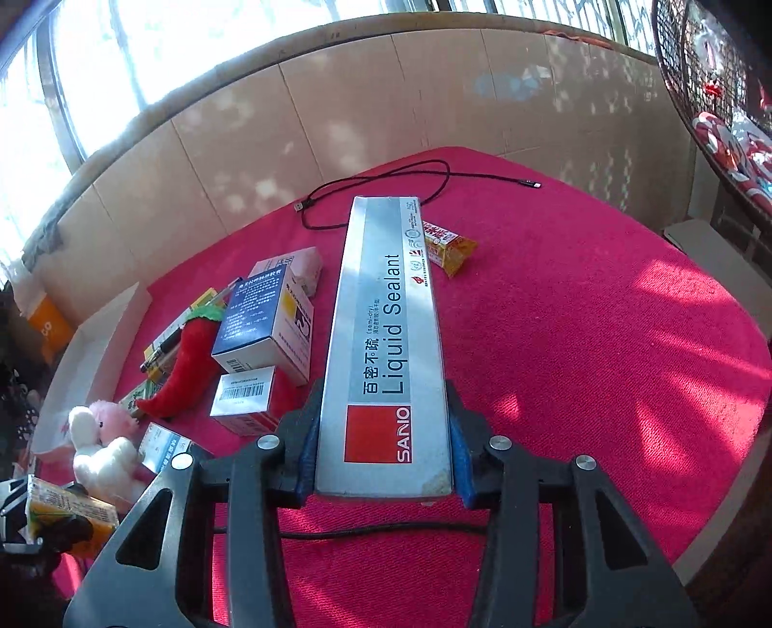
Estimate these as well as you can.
How much is the width of the long grey Liquid Sealant box? Report lengths in inches. 1.6 inches or so.
